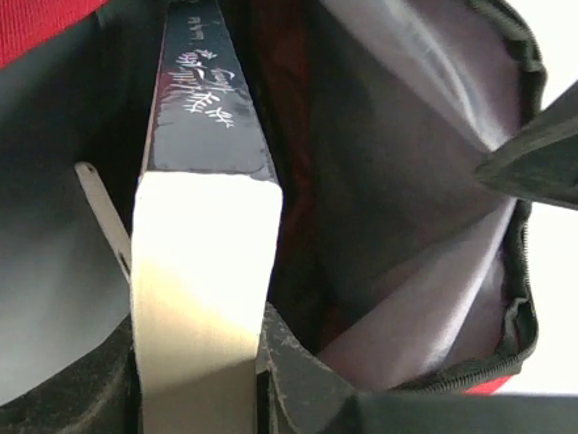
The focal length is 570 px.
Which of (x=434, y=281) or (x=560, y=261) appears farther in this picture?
(x=560, y=261)

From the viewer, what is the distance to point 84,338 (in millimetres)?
324

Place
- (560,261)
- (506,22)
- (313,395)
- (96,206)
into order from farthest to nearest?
1. (560,261)
2. (96,206)
3. (506,22)
4. (313,395)

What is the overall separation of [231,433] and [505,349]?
7.10 inches

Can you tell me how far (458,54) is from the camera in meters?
0.243

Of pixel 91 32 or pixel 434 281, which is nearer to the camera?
pixel 434 281

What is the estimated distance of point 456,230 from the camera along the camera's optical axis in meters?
0.266

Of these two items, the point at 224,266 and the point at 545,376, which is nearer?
the point at 224,266

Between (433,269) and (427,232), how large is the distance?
0.037 metres

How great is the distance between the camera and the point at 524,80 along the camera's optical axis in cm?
24.7

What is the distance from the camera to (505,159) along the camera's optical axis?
0.698ft

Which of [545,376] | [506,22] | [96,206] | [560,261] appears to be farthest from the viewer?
[560,261]

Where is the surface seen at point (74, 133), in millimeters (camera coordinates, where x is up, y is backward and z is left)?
(49, -322, 125)

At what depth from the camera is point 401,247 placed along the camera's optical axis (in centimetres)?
31.3

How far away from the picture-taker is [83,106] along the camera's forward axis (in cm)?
32.9

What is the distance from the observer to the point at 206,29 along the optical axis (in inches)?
7.05

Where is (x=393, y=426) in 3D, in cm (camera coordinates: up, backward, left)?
(-1.2, -3.4, -0.6)

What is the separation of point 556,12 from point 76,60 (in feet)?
1.582

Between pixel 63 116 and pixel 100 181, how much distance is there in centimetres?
4.4

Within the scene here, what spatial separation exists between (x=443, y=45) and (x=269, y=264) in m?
0.182

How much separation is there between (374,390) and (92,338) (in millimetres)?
175

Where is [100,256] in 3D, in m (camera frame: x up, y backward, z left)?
(-0.024, -0.340, 0.117)

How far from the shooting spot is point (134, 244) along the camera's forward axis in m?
0.084
